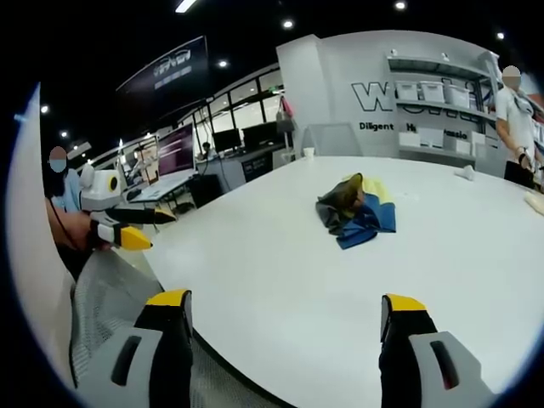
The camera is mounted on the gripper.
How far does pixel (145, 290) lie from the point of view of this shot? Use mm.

about 254 millimetres

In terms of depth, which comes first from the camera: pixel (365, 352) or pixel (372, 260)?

pixel (365, 352)

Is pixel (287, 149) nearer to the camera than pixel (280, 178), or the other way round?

pixel (280, 178)

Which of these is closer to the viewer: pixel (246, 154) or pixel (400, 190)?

pixel (400, 190)

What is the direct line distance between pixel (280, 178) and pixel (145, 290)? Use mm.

about 735 millimetres

